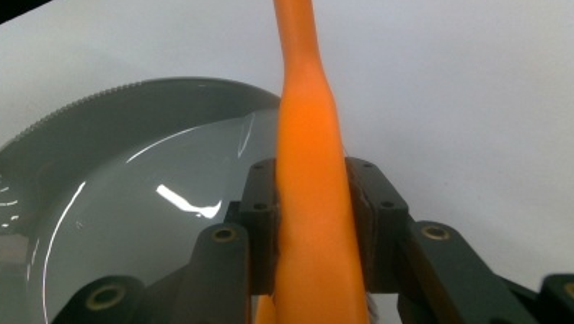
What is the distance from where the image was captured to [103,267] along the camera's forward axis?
0.146 meters

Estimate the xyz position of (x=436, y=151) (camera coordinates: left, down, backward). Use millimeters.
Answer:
(-83, -6, -174)

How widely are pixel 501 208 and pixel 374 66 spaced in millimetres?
123

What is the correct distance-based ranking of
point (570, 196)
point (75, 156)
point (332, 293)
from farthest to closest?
point (75, 156)
point (570, 196)
point (332, 293)

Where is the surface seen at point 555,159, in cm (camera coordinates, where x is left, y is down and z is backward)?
(-14.0, -0.1, -16.3)

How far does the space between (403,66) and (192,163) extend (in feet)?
0.514

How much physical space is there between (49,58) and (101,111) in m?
0.168

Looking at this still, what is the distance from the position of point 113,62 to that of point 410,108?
0.243m

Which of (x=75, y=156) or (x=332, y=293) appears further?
(x=75, y=156)

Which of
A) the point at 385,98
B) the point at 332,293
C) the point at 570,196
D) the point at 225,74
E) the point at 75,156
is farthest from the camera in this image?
the point at 225,74

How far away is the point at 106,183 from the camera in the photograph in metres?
0.175

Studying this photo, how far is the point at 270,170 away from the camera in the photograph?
101 mm

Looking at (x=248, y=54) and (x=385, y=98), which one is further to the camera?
(x=248, y=54)

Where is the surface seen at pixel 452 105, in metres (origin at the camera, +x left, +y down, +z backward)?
(-0.101, -0.035, -0.193)

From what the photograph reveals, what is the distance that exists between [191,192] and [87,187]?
58 millimetres

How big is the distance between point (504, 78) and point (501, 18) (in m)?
0.072

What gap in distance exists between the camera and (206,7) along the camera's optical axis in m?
0.303

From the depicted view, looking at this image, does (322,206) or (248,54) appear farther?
(248,54)

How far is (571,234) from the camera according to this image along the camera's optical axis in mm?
140

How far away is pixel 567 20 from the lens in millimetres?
229

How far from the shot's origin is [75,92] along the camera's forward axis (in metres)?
0.248

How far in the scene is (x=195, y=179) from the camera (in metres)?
0.179

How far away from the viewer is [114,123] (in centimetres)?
18.3
